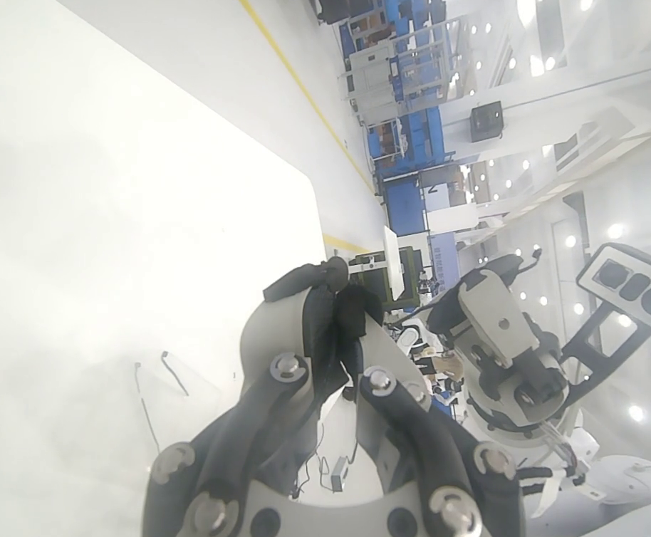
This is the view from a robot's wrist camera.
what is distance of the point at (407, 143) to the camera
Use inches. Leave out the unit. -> 212.1
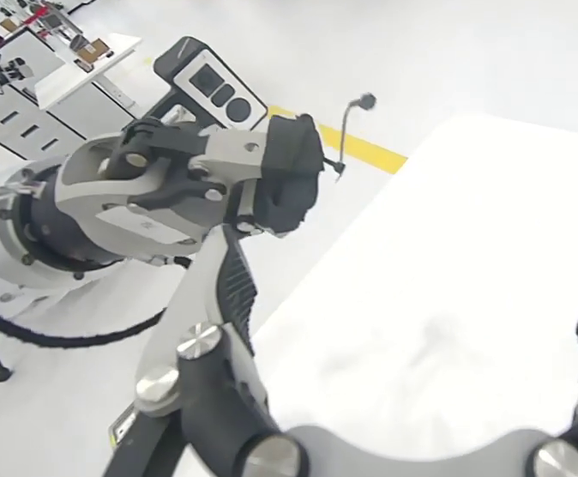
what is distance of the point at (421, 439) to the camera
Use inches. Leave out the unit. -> 12.3
